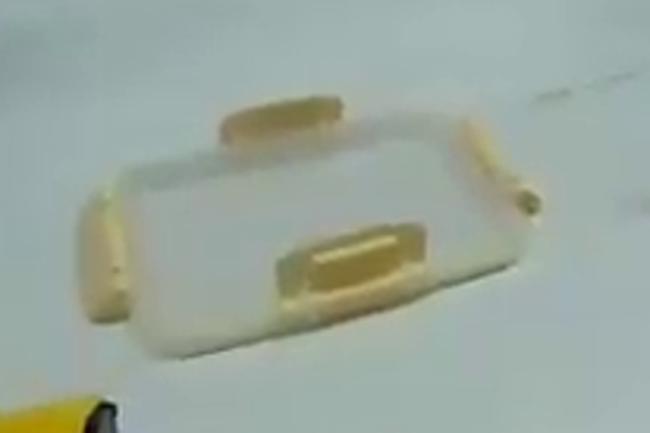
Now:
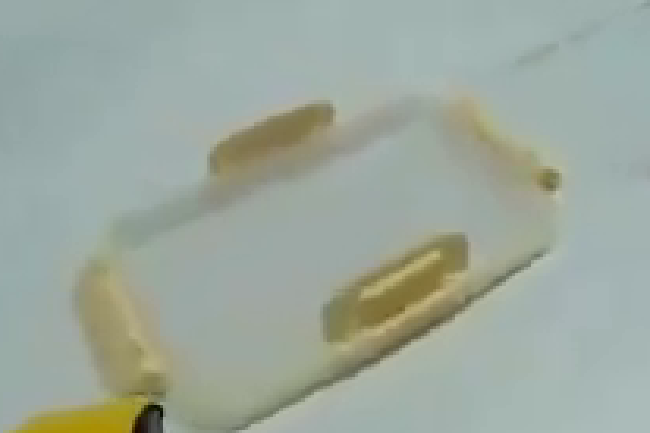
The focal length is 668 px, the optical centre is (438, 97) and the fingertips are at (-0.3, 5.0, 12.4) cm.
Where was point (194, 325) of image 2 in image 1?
[171, 262]
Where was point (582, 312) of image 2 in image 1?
[530, 322]
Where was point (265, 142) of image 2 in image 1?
[274, 123]
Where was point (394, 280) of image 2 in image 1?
[347, 253]
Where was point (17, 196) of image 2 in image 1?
[48, 135]
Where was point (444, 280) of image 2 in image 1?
[401, 266]
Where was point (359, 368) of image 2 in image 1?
[311, 329]
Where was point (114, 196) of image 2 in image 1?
[130, 147]
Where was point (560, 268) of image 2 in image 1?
[526, 280]
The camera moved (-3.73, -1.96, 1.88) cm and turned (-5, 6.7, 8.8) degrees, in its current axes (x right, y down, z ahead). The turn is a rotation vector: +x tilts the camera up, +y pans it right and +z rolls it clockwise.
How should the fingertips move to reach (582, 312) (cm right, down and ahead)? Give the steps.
In image 1: (530, 322)
Lens distortion: large, but it has little effect on this depth
With the camera's turn undone = (530, 322) rotated by (5, -6.7, -8.8) degrees = (478, 247)
Disparity in x = 478 − 582 = -104 px
Pixels from centre = 478 − 438 = 40 px
Depth = (focal length × move right − pixels from centre × move ahead) ÷ disparity = (668 × (-3.73) − 40 × 1.88) ÷ (-104) = (-2491.64 − 75.2) ÷ (-104) = -2566.84 ÷ (-104) = 24.7 cm
Right of the camera ≈ 5.6 cm
Down from the camera ≈ 8.4 cm
From the fingertips = (right, down, depth) − fingertips = (5.6, 8.4, 24.7) − (-0.3, 5.0, 12.4) = (5.9, 3.4, 12.3) cm
Between the fingers? no
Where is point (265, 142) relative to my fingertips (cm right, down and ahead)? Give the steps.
In image 1: (274, 123)
Lens distortion: small
With the camera's turn undone = (274, 123) rotated by (5, -6.7, -8.8) degrees = (191, 97)
Disparity in x = 191 − 265 = -74 px
Pixels from centre = 191 − 438 = -247 px
Depth = (focal length × move right − pixels from centre × move ahead) ÷ disparity = (668 × (-3.73) − (-247) × 1.88) ÷ (-74) = (-2491.64 − (-464.36)) ÷ (-74) = -2027.28 ÷ (-74) = 27.4 cm
Right of the camera ≈ -7.3 cm
Down from the camera ≈ 1.9 cm
From the fingertips = (right, down, depth) − fingertips = (-7.3, 1.9, 27.4) − (-0.3, 5.0, 12.4) = (-7.0, -3.1, 15.0) cm
Between the fingers? no
